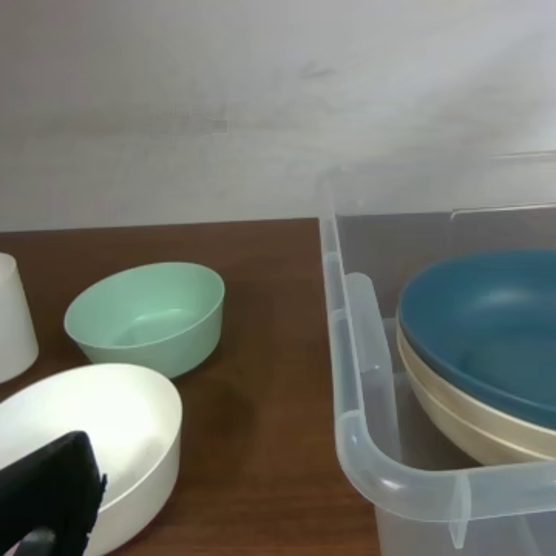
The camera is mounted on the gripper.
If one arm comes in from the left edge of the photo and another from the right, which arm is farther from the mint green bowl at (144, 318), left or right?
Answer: right
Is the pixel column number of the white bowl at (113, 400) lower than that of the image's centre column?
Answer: yes
